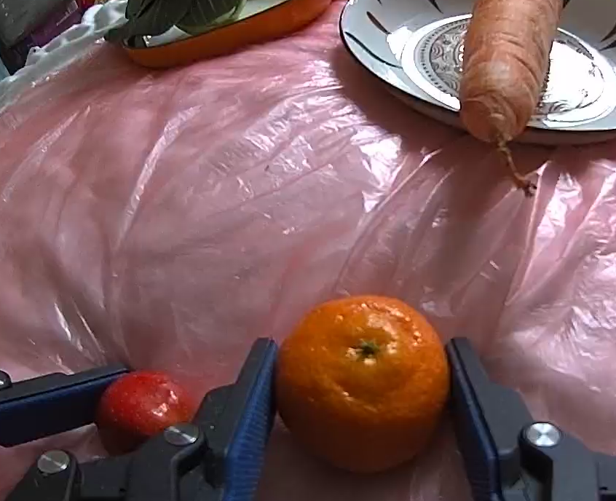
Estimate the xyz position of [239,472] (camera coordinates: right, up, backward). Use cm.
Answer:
(-1.4, -4.3, -7.9)

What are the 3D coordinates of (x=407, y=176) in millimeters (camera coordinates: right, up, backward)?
(35, 26, -156)

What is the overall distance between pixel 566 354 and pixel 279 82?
0.17m

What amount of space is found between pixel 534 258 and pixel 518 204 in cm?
2.3

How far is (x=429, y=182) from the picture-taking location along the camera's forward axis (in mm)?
153

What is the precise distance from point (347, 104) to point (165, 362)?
12.8cm

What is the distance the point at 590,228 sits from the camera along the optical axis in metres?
0.12

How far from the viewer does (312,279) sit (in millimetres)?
136

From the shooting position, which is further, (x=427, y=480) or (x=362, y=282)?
(x=362, y=282)

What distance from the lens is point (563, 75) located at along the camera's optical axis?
188mm

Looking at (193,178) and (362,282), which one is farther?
(193,178)

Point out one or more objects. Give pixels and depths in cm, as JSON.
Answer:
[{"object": "apple", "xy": [144, 408], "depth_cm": 10.9}, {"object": "orange", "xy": [363, 382], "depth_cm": 9.3}]

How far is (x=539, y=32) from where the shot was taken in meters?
0.15

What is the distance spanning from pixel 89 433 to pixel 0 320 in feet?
0.22

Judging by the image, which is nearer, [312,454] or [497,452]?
[497,452]

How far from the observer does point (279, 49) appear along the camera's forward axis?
22.6 cm

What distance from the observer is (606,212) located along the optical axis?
126 millimetres

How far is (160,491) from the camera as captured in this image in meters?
0.07
